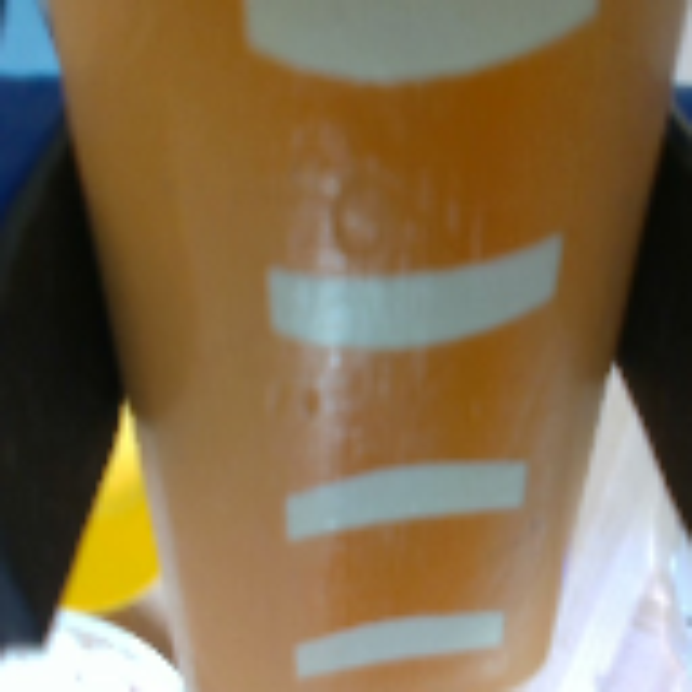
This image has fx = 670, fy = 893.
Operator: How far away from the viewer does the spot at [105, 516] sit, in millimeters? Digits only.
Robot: 379
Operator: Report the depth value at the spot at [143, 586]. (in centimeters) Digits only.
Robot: 38.9
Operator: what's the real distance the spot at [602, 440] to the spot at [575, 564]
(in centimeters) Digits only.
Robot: 7.2
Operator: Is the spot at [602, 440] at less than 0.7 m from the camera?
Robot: Yes
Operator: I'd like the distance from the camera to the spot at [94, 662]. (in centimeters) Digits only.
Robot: 41.4
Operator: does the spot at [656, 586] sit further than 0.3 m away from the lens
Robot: Yes
